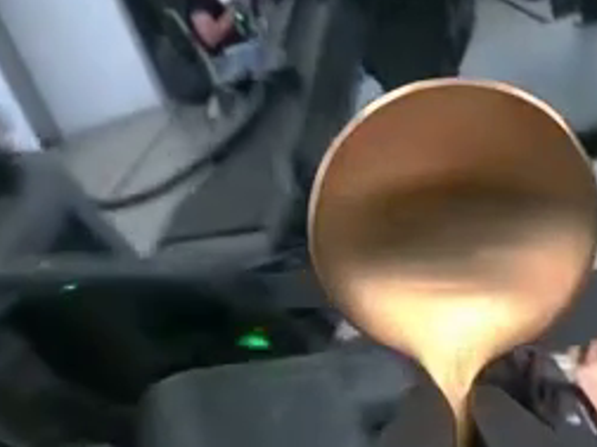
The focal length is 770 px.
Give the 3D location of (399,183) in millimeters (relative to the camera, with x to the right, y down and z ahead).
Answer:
(17, -6, 125)

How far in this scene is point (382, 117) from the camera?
0.402 ft

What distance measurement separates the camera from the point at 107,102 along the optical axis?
577.8 cm

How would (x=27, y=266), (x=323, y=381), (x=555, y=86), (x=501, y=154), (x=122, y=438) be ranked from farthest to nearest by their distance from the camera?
(x=555, y=86) → (x=122, y=438) → (x=27, y=266) → (x=323, y=381) → (x=501, y=154)

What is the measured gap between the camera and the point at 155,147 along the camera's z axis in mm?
5458

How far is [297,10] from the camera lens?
0.365 meters

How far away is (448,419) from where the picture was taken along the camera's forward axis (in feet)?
0.294

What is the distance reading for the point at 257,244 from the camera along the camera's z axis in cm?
27.5

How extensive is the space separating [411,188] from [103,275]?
10.9 cm

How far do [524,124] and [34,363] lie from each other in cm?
14.5

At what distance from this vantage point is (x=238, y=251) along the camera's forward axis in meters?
0.274

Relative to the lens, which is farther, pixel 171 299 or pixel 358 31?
pixel 358 31

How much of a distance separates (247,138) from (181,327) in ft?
0.392

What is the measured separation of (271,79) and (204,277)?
5.27 inches

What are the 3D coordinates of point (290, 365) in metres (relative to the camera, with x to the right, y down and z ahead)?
(-0.002, 0.034, 0.182)

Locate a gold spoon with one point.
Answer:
[456,235]

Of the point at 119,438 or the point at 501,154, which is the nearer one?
the point at 501,154

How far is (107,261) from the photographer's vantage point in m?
0.213
